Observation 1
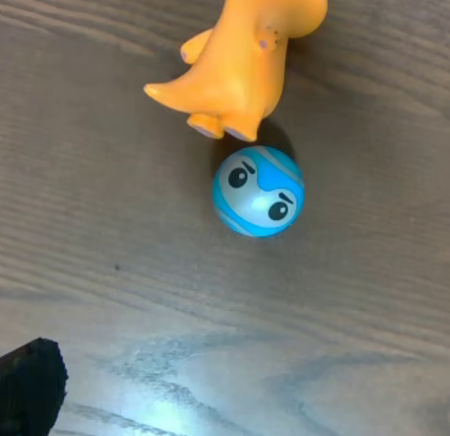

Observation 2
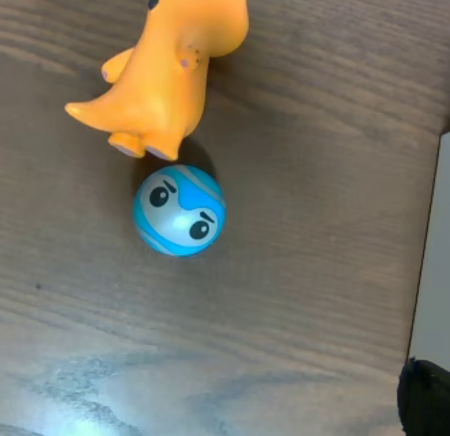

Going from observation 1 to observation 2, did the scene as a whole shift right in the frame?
no
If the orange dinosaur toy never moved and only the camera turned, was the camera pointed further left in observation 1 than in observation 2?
yes
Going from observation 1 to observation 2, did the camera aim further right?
yes
